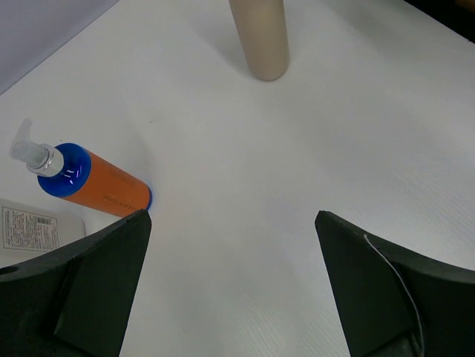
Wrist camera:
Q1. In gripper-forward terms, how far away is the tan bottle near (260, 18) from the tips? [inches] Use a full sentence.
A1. The remaining forward travel before the fingers are even with the tan bottle near (260, 18) is 10.3 in.

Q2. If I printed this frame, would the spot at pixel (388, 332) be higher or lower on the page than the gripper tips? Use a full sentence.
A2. The spot at pixel (388, 332) is lower in the frame.

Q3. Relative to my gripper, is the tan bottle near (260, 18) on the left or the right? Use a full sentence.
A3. The tan bottle near (260, 18) lies to the gripper's right.

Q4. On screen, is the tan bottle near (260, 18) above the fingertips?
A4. Yes.

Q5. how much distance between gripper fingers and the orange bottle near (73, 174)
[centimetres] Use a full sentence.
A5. The gap from the gripper tips to the orange bottle near (73, 174) is around 20.4 cm.

